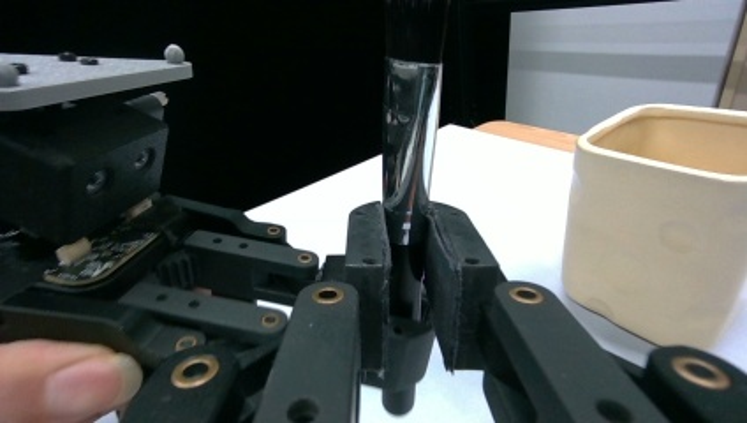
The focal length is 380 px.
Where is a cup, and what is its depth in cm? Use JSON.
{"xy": [654, 247], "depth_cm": 18.3}
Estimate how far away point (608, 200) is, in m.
0.19
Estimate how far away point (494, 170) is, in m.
0.42
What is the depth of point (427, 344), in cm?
9.4
